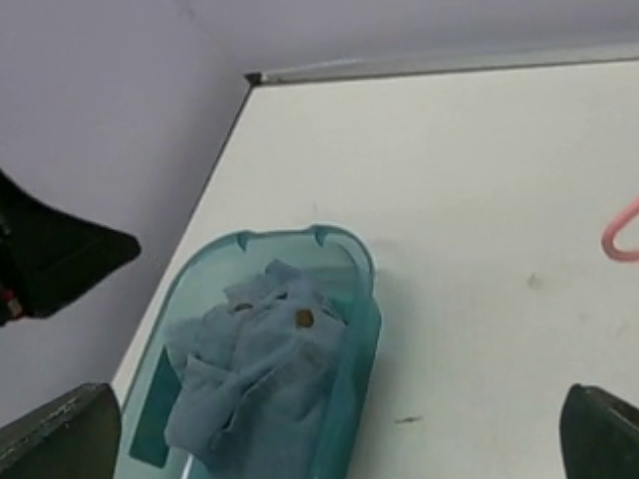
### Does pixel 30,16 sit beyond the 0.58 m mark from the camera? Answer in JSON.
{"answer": true}

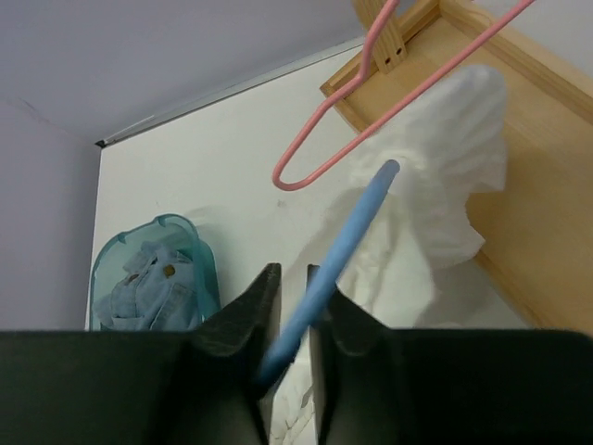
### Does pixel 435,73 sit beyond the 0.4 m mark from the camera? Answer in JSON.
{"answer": true}

